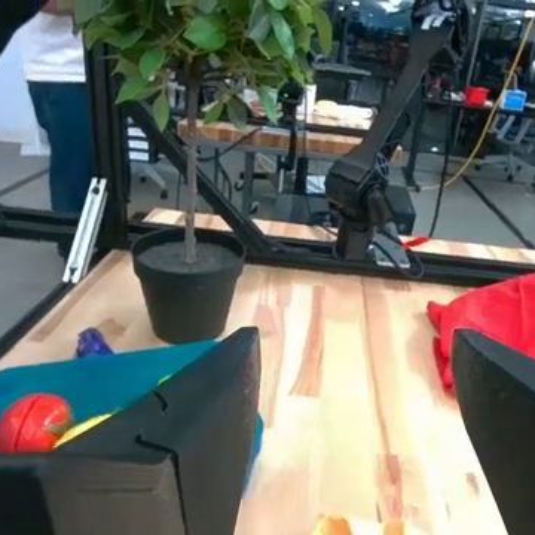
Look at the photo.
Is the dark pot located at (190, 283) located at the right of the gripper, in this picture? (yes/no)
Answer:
No.
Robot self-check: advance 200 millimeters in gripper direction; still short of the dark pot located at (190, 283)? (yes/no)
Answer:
Yes.
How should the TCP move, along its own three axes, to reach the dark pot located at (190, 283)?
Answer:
Left by 139 millimeters, down by 128 millimeters, forward by 343 millimeters.
